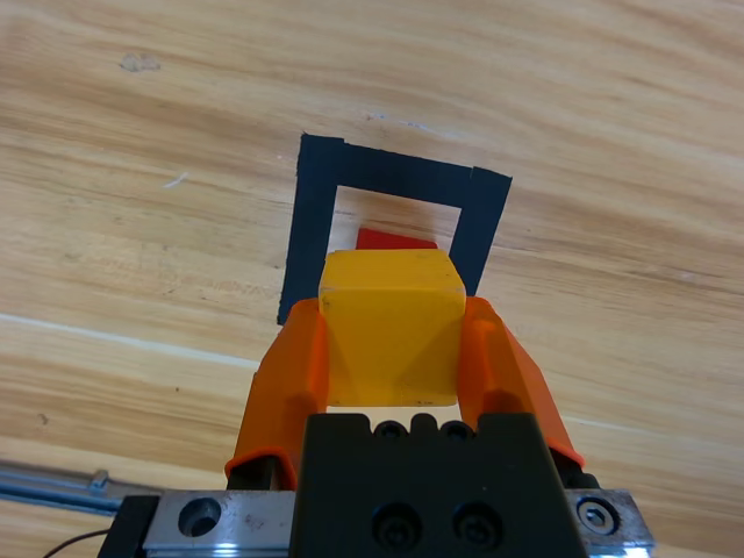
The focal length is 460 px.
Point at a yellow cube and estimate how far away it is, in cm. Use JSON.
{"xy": [391, 302], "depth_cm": 12.8}
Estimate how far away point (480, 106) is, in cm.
20.7
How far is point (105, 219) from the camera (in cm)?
23.3
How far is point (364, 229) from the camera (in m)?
0.232
